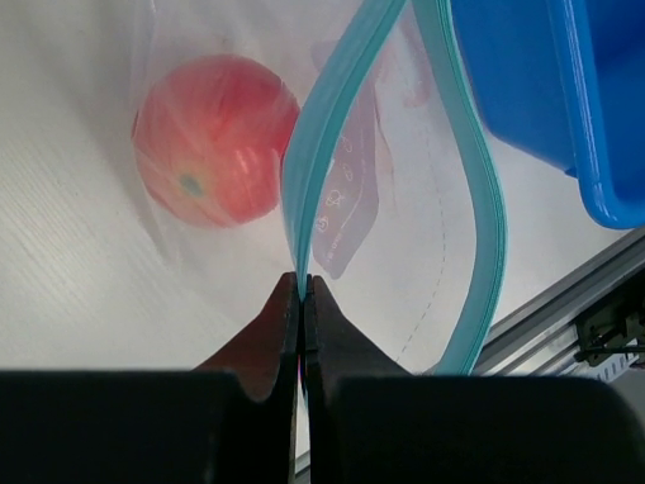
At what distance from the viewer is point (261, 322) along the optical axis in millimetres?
105

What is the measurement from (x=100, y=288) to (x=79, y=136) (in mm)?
96

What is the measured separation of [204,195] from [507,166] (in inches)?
10.84

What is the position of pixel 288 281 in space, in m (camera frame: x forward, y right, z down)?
(0.137, -0.009, 0.011)

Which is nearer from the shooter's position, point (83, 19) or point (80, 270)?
point (83, 19)

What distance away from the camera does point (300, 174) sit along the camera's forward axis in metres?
0.123

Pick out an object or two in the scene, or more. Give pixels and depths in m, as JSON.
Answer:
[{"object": "teal zipper", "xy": [342, 79], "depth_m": 0.120}]

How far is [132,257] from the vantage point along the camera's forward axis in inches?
12.19

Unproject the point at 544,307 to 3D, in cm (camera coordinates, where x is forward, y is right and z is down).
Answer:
(47.8, 21.2, 6.2)

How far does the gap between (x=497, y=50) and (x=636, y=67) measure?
0.167 meters

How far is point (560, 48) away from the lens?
0.232 m

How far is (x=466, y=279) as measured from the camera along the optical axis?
42.5 cm

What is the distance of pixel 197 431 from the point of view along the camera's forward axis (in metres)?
0.033

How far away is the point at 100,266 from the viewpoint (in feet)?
0.997

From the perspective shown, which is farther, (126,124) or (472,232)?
(472,232)

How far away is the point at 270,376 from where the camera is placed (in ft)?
0.245

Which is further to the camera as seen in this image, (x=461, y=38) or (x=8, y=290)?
(x=461, y=38)

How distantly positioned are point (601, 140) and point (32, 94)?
301mm
